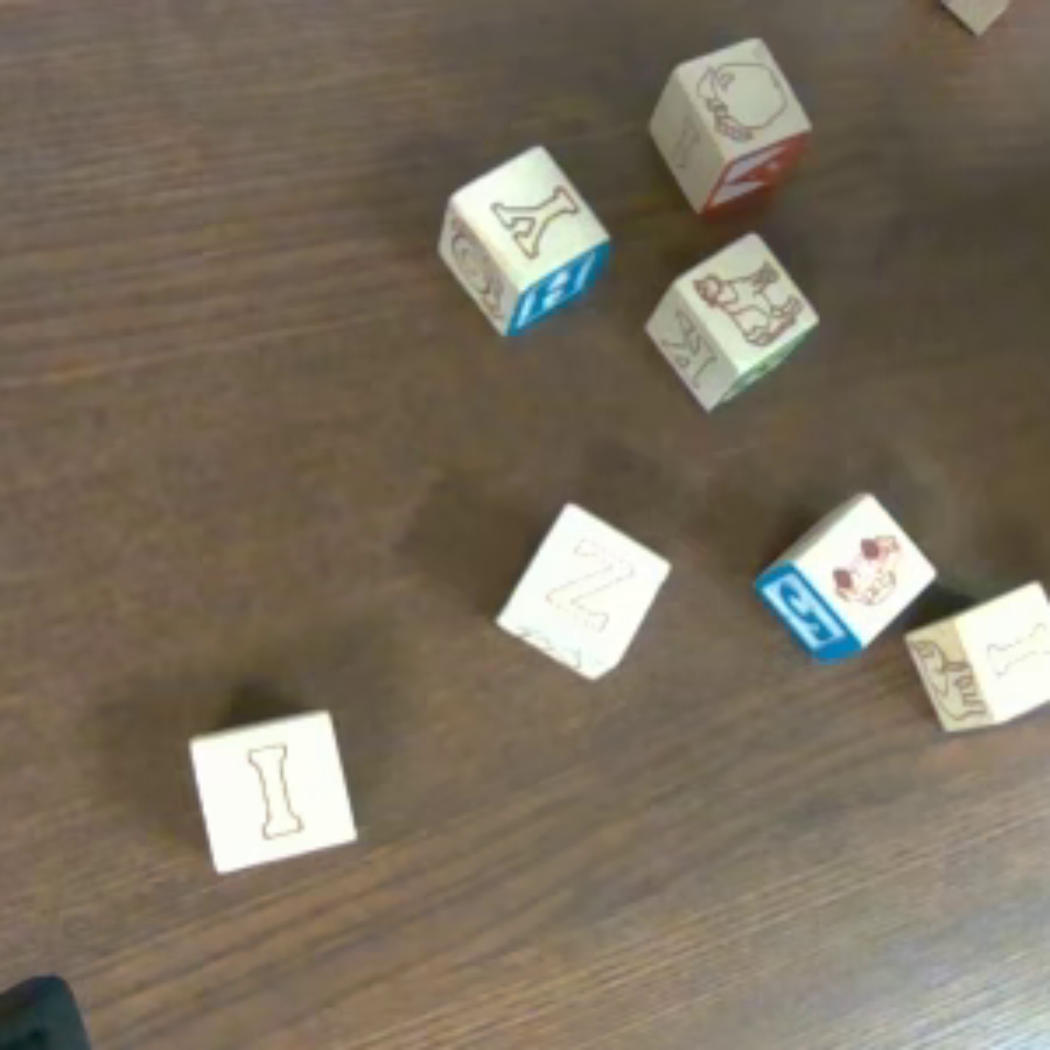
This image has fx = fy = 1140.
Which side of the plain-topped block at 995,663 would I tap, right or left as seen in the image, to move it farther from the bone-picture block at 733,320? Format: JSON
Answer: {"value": "left"}
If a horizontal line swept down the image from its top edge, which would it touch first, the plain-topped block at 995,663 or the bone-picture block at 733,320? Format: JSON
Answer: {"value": "the bone-picture block"}
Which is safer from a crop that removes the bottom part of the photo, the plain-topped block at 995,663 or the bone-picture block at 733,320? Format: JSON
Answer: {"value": "the bone-picture block"}
